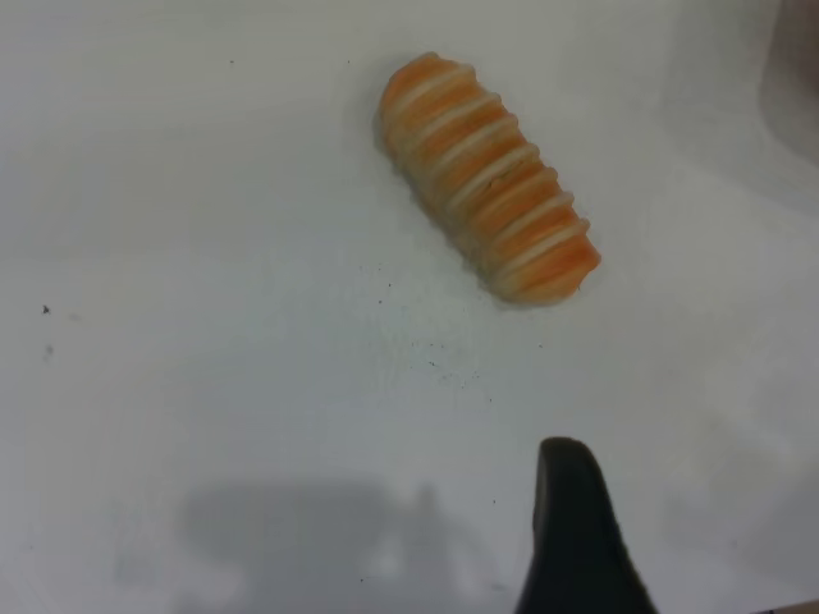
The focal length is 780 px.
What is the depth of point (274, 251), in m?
0.41
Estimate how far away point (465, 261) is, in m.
0.42
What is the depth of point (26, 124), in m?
0.41
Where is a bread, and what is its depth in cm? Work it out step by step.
Location: (481, 179)
Edge pixels: (401, 70), (568, 295)
Size in the image = √((568 − 401)² + (295 − 70)²) = 280 px
True size ≈ 14.5 cm
Distance from the camera = focal length × true size / size in the image = 780 × 14.5 / 280 = 40.4 cm
